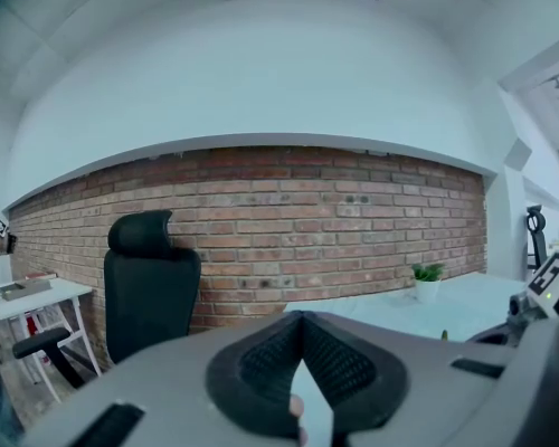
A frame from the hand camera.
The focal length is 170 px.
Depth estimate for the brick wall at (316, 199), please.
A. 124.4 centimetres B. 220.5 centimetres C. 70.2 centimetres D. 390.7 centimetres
C
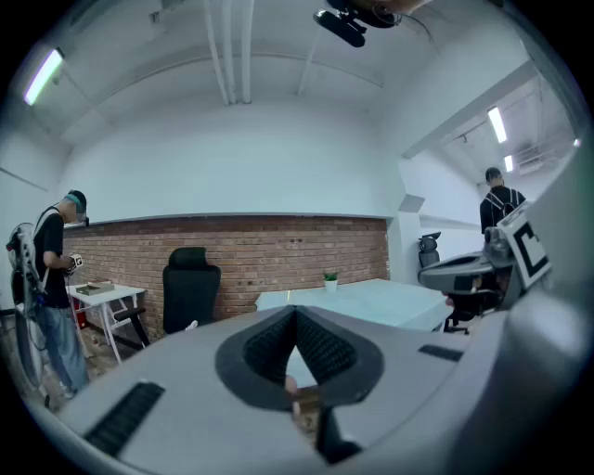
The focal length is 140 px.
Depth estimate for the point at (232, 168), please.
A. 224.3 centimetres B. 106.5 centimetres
B
